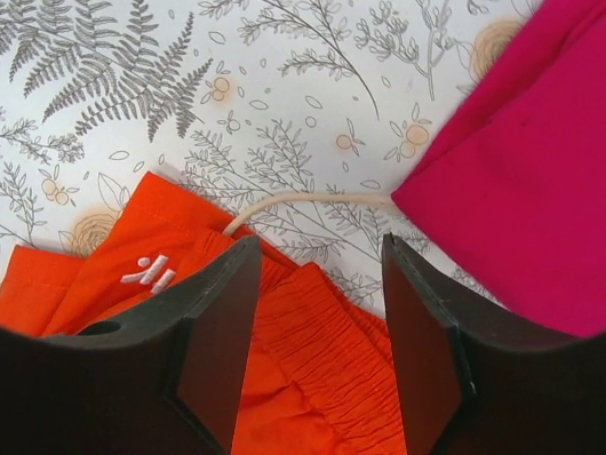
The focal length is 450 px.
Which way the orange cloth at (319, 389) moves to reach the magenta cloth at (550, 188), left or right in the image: right.
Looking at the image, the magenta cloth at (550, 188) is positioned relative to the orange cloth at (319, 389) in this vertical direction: up.
